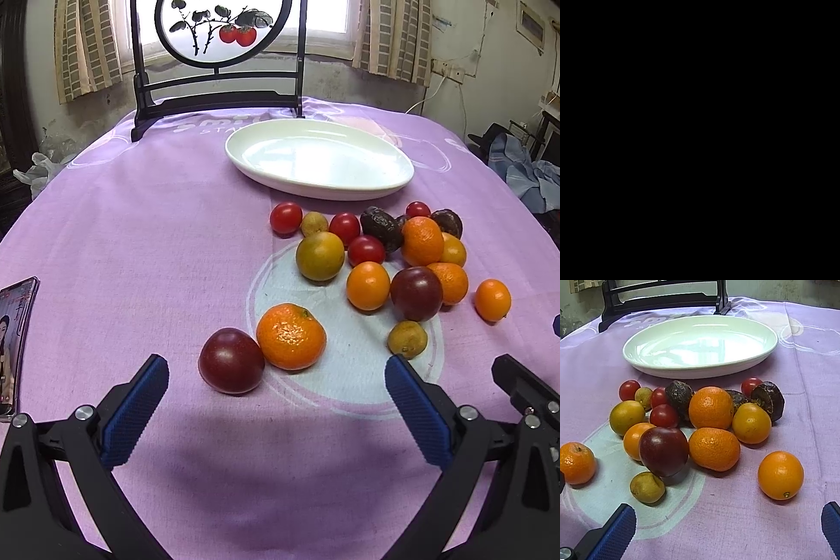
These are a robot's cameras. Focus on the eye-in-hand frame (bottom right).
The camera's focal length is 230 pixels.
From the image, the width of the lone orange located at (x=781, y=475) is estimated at 0.036 meters.
